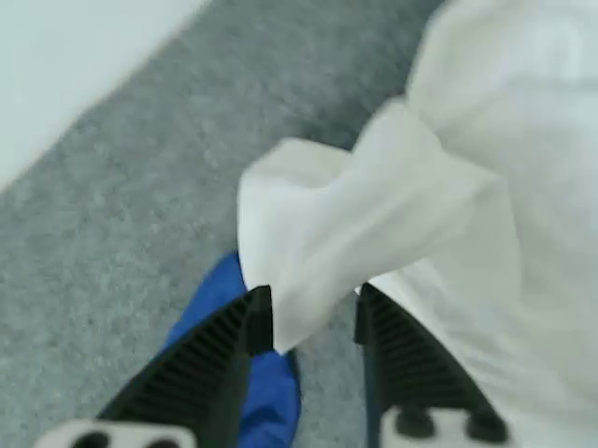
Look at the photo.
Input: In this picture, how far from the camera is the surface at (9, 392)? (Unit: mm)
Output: About 303 mm
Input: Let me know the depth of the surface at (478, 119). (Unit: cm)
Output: About 20.6 cm
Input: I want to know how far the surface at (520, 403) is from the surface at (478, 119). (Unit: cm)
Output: About 13.4 cm
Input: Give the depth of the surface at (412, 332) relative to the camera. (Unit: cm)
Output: About 10.3 cm
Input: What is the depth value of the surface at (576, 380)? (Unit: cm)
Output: About 18.5 cm
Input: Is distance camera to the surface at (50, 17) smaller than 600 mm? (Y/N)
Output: Y
